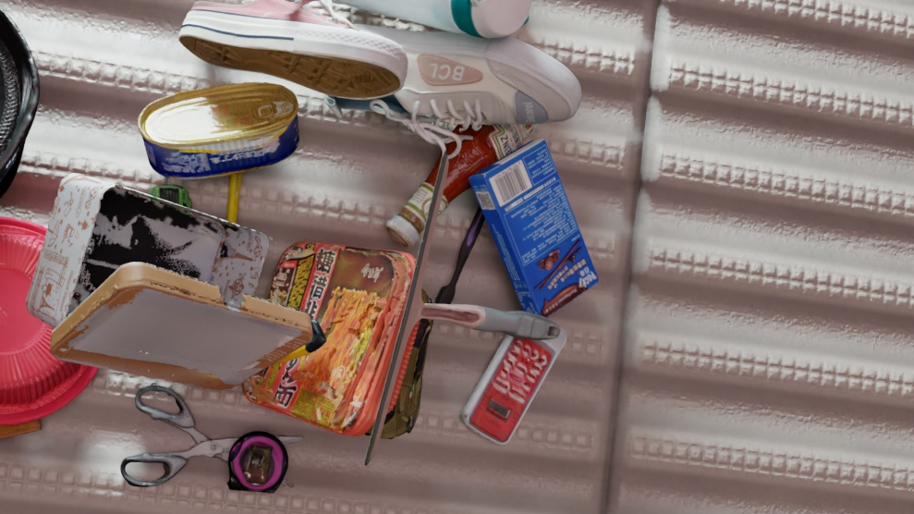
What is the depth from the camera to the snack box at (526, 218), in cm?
82.6
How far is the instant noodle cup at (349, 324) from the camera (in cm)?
77.1
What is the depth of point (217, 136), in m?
0.772
